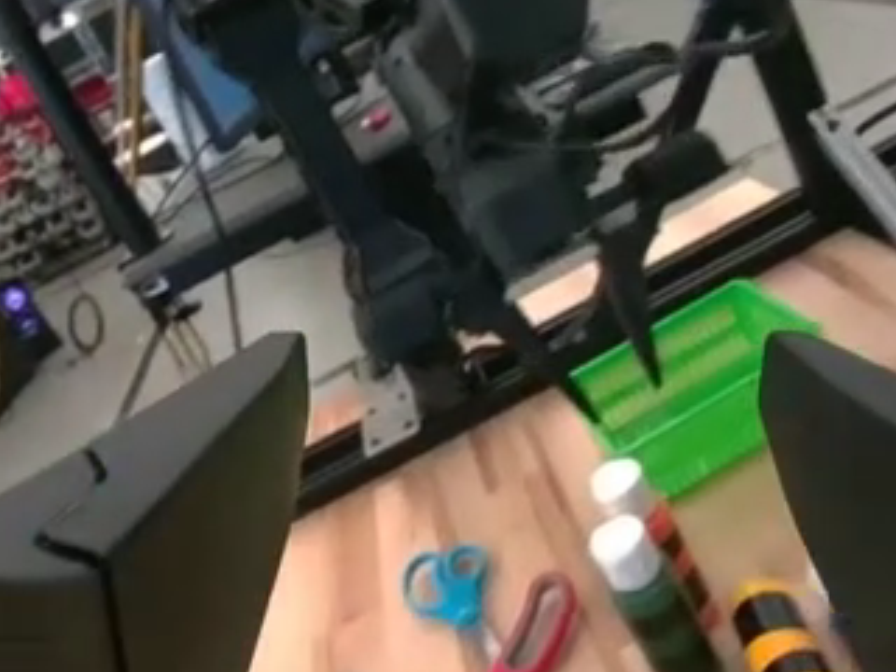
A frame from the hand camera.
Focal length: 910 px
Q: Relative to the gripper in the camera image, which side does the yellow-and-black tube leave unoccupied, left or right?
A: Left
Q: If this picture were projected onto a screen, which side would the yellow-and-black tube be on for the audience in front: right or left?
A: Right
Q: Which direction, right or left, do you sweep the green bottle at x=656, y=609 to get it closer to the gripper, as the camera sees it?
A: Left
